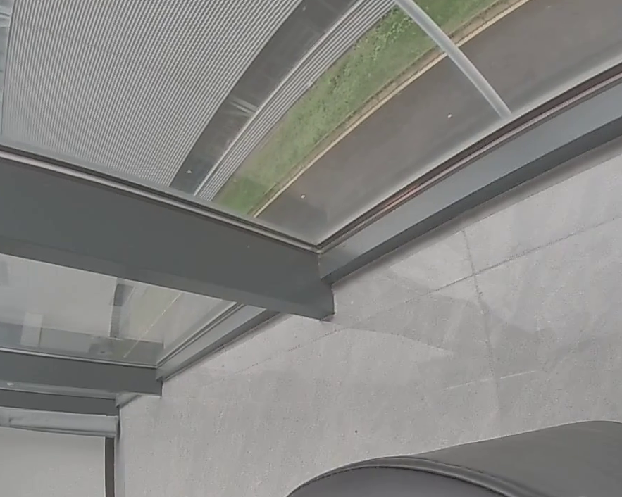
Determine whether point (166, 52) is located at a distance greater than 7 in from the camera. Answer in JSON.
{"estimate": true}
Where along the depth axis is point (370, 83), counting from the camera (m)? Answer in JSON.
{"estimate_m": 0.487}
